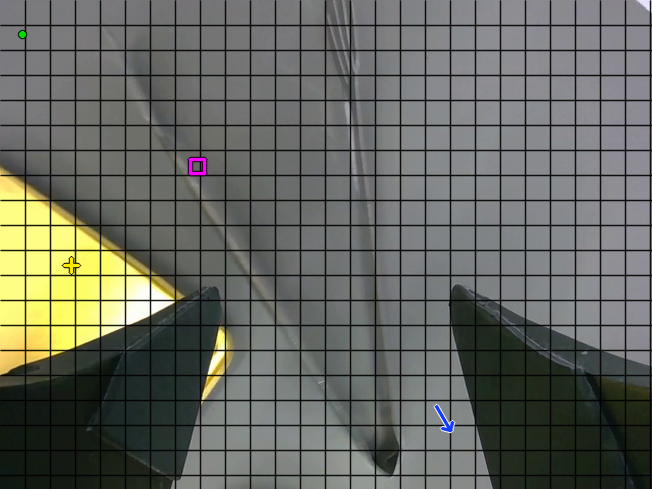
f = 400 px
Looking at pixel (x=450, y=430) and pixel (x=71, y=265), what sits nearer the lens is pixel (x=71, y=265).
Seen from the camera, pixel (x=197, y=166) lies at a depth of 22.5 cm.
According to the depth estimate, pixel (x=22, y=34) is 21.4 cm from the camera.
